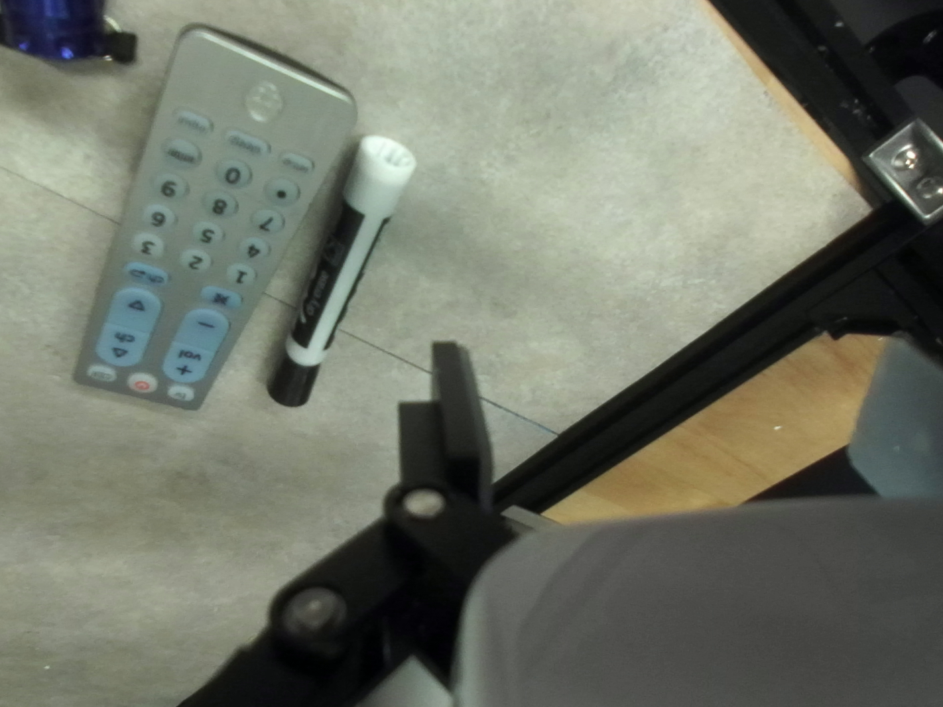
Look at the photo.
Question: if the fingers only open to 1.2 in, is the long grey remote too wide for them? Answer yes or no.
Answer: Yes.

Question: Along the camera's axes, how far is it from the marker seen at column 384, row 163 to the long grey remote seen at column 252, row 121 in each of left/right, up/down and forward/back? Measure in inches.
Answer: Left: 1.3 in; up: 0.2 in; back: 1.0 in.

